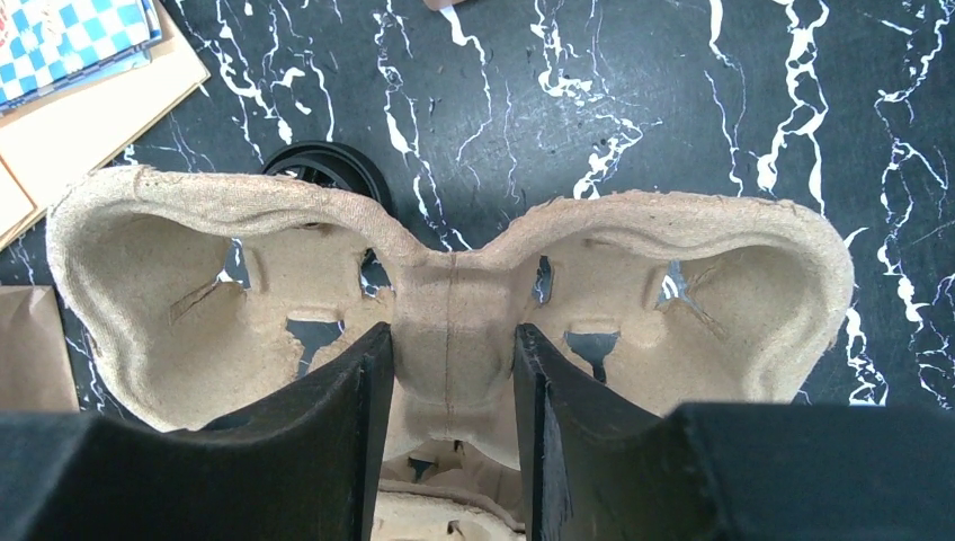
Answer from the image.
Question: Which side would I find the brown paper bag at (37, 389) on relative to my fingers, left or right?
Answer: Left

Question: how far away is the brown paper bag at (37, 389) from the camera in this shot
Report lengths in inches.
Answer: 13.9 inches

